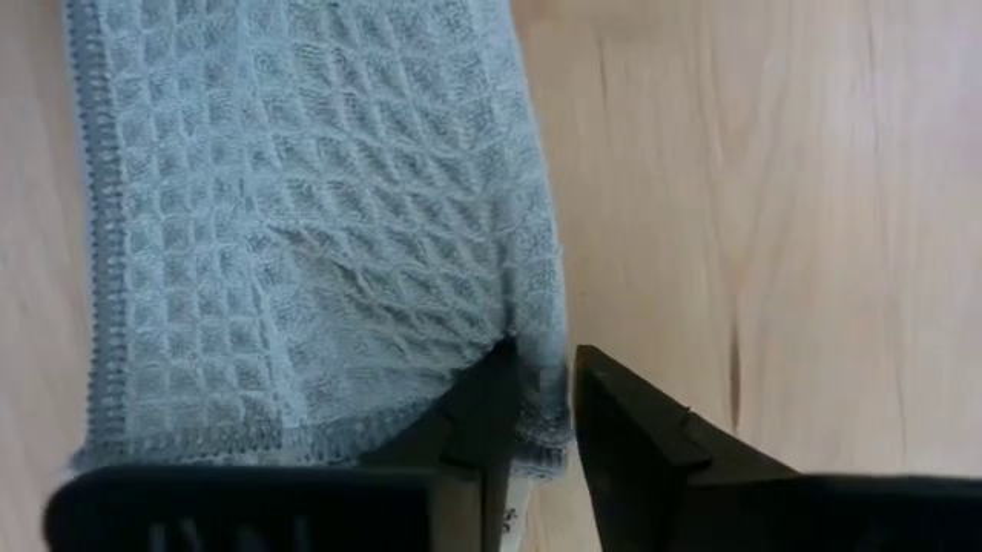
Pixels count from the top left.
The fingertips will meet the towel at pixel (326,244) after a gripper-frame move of 4.4 centimeters left, 2.9 centimeters up and 0.2 centimeters back.
